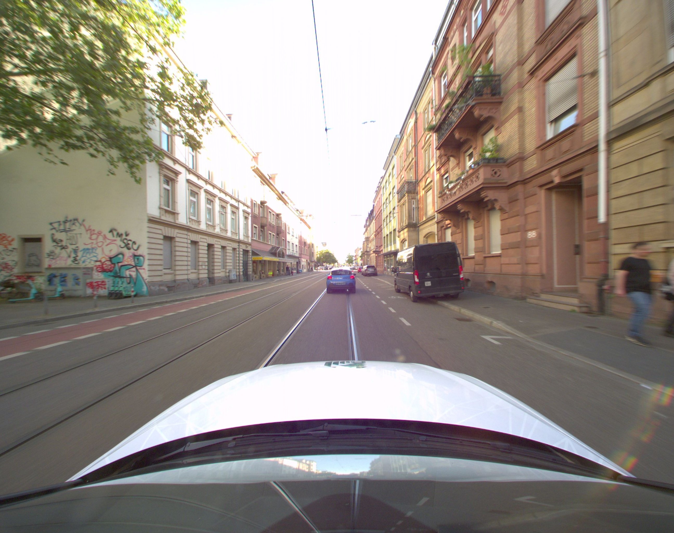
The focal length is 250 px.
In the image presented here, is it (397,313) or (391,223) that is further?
(391,223)

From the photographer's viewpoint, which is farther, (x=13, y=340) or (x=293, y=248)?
(x=293, y=248)

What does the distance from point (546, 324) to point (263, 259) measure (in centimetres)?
2769

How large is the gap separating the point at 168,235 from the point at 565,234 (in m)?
19.9

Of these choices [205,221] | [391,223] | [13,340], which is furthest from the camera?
[391,223]

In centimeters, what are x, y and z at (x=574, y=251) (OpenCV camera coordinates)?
(808, -47, 876)

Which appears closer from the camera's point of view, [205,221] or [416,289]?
[416,289]

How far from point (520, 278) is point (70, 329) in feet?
48.1

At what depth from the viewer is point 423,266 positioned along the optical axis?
1046cm

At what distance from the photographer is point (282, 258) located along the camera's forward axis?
38734 mm

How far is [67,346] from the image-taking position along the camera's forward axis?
5.24 m

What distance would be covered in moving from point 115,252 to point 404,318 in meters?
16.0

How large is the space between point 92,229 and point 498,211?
21.0 meters

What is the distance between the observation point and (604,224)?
6647 mm

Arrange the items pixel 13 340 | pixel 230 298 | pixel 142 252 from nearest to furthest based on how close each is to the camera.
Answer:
pixel 13 340 → pixel 230 298 → pixel 142 252

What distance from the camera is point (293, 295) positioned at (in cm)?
1375

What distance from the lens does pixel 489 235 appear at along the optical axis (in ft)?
39.4

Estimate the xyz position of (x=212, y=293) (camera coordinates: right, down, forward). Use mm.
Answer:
(-8294, 1816, 16163)

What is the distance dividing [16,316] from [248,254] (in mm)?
20623

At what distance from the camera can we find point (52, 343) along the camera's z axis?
561 cm

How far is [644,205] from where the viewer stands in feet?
18.8

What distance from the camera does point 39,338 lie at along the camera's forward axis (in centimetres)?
604

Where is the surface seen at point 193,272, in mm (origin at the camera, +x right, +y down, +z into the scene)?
(-10980, 524, 18723)
